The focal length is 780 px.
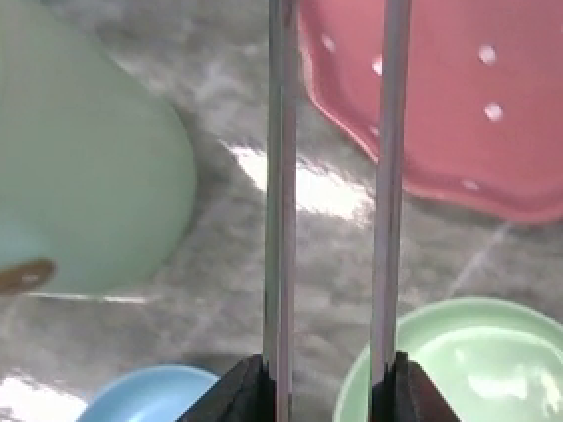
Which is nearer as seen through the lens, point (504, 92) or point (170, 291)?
point (504, 92)

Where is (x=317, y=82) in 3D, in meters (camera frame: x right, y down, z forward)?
(0.015, -0.052, 0.327)

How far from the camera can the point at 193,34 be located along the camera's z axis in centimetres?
36.6

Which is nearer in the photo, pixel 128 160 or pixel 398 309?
pixel 128 160

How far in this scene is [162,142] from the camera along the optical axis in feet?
1.066

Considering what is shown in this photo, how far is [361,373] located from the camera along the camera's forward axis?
311mm

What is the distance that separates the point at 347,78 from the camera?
1.106 ft

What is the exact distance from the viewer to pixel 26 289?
284 millimetres

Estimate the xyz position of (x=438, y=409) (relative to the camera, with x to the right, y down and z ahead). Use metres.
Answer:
(0.023, 0.029, 0.111)

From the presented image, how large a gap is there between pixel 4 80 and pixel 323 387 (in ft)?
0.606

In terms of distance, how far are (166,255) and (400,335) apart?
110 millimetres

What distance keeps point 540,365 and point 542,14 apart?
14.5 centimetres

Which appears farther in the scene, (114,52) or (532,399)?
(114,52)

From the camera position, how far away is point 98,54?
0.959 ft

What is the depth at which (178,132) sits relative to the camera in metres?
0.346

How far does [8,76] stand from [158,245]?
136mm

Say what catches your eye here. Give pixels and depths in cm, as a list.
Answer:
- pink dotted plate (560, 6): 32.4 cm
- blue lid (132, 415): 34.1 cm
- open green container (82, 186): 26.2 cm
- green lid (520, 405): 30.1 cm

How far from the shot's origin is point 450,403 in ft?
1.023
